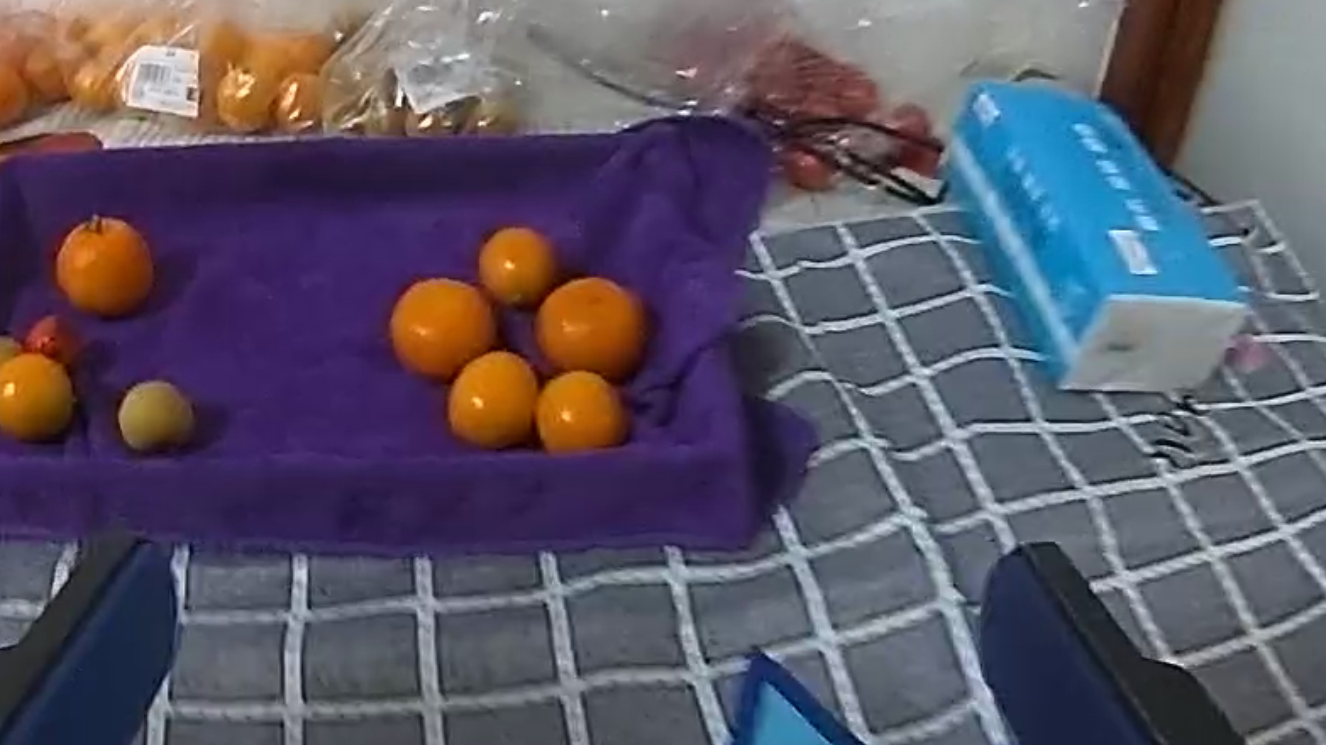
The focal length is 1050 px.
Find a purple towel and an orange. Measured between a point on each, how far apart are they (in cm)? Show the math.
Purple towel: at (292, 248), depth: about 47.0 cm
Orange: at (593, 324), depth: about 39.5 cm
Difference in the image plane: about 14.1 cm
Depth difference = 47.0 - 39.5 = 7.5 cm
Straight-line distance = sqrt(difference in the image plane^2 + depth difference^2) = sqrt(14.1^2 + 7.5^2) = 16.0 cm
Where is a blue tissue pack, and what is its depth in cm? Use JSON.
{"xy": [1111, 271], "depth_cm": 37.9}
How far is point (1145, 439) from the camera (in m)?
0.380
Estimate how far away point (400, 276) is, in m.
0.455
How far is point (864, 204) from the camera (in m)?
0.524
